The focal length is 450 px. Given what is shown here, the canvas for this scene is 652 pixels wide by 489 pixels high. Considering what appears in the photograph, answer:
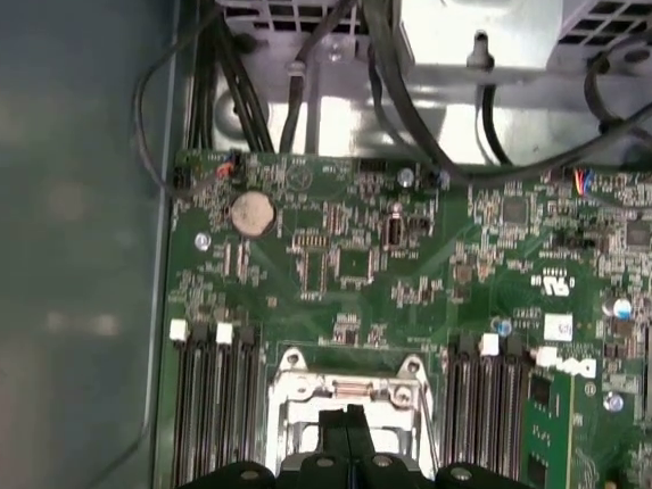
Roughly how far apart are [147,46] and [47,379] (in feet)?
0.44

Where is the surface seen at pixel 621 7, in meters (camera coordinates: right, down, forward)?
(0.124, -0.099, 0.189)

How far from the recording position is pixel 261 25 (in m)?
0.22

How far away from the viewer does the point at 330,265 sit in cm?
21.3

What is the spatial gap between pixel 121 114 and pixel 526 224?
7.13 inches

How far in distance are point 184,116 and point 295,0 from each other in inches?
3.09

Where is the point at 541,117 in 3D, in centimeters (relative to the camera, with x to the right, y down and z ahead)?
(10.8, -6.4, 22.8)

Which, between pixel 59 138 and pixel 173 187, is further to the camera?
pixel 173 187

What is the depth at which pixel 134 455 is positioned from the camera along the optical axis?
0.631 feet

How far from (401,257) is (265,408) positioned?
0.310 feet

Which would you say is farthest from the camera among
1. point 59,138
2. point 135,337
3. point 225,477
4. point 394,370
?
point 394,370

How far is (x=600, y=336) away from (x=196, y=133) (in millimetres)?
218

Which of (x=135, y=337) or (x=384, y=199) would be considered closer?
(x=135, y=337)

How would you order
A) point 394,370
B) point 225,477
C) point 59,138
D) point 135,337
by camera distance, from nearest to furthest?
point 225,477 → point 59,138 → point 135,337 → point 394,370

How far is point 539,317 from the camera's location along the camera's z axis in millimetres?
211

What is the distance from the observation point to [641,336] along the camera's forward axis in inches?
8.26

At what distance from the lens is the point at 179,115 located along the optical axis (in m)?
0.22

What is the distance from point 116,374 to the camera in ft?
0.57

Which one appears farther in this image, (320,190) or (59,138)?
(320,190)

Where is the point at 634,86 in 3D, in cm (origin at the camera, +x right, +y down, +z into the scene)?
(15.7, -8.0, 23.0)

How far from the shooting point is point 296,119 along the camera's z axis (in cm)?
23.0

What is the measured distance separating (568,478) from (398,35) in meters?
0.17

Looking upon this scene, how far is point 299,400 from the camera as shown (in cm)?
20.5
